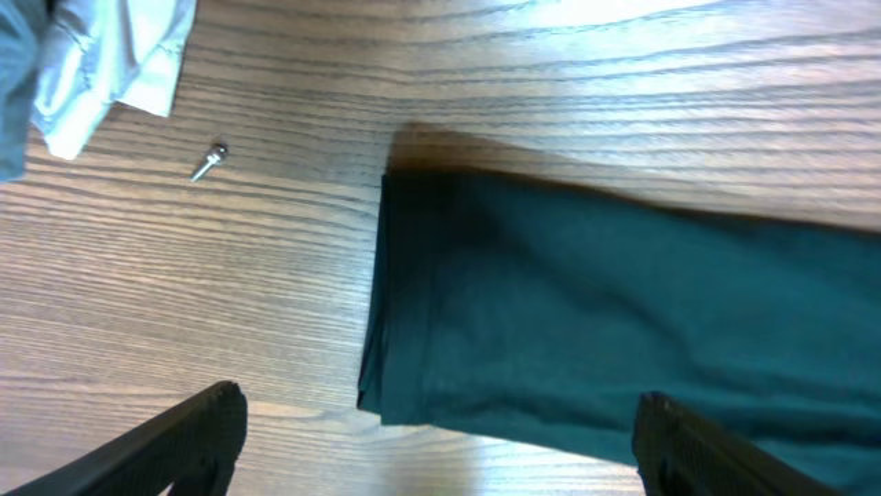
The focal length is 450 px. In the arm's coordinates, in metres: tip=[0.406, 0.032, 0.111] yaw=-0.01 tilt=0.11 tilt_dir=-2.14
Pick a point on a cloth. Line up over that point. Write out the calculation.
Cloth: at (570, 298)
Where the gripper would land: (456, 190)
Offset right in the image ≈ 0.056 m
Offset up in the image ≈ -0.051 m
Image right, in the arm's axes = (cos(yaw), sin(yaw)) = (cos(-0.01), sin(-0.01)) = (1.000, -0.010)
Image up, in the arm's axes = (-sin(yaw), cos(yaw)) = (0.010, 1.000)
Move = offset right × image right + offset up × image up = 0.056 × (1.000, -0.010) + (-0.051) × (0.010, 1.000) = (0.055, -0.052) m
Goal = tip + move = (0.406, 0.032) + (0.055, -0.052) = (0.461, -0.020) m
Length of the move = √(0.055² + (-0.052)²) = 0.076 m
Lined up before moving (within 0.02 m)? 0.076 ≥ 0.02, so no
